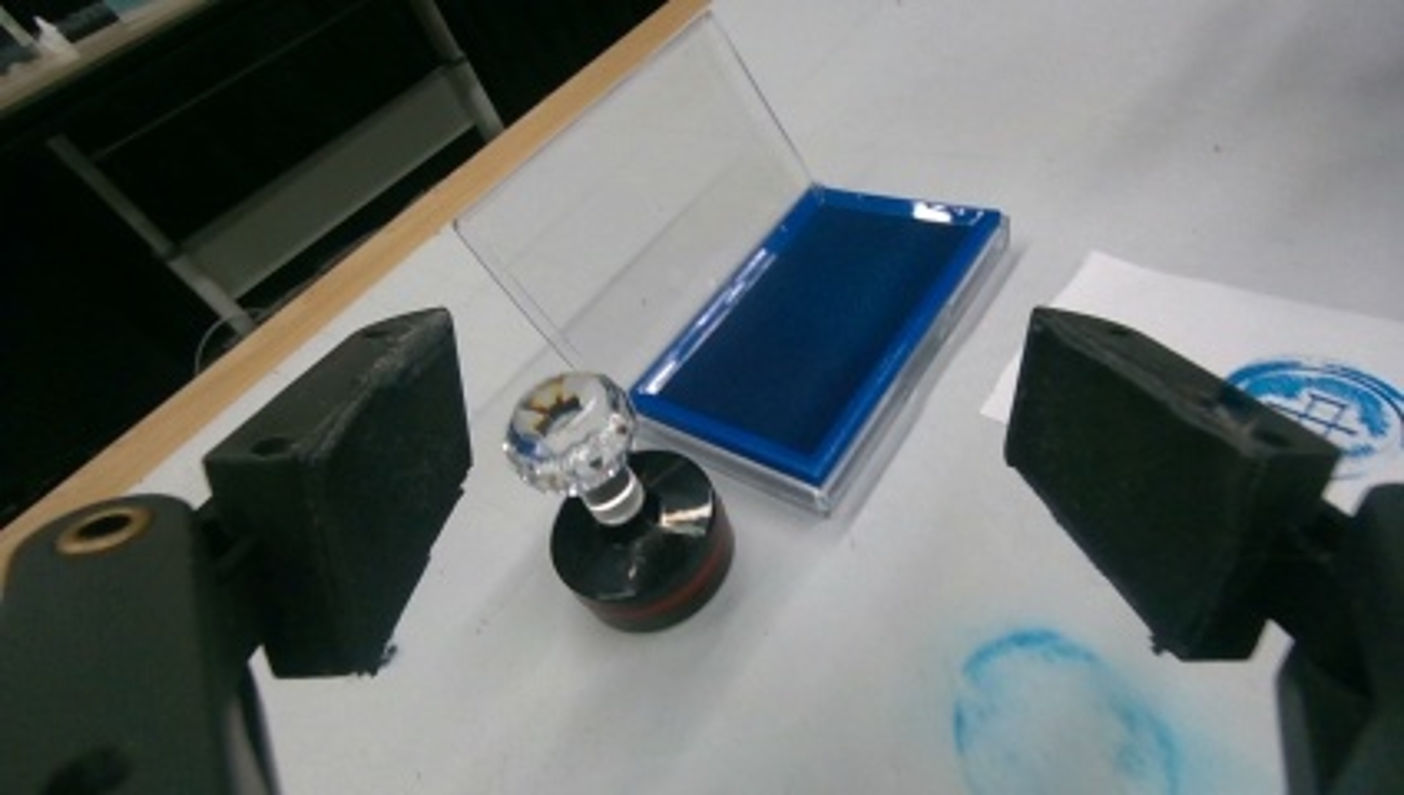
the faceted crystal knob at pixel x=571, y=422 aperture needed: 3 centimetres
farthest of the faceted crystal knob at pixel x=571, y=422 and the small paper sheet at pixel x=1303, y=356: the small paper sheet
